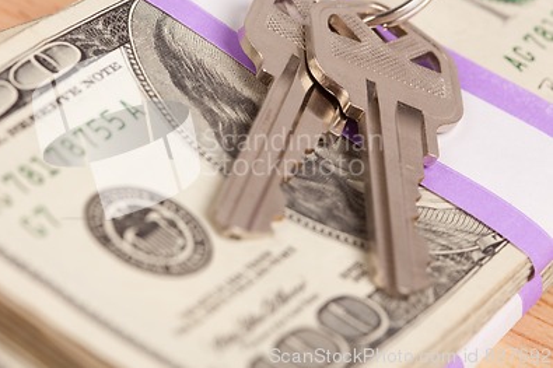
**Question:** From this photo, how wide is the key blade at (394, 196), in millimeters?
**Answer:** 8 mm

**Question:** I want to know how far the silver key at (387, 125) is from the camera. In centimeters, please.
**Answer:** 23.0 cm

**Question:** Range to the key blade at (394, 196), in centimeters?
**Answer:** 22.2 cm

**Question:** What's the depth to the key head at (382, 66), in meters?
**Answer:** 0.236 m

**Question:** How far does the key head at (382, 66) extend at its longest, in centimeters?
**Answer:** 2.7 cm

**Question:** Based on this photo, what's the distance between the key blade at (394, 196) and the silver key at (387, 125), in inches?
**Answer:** 0.5 in

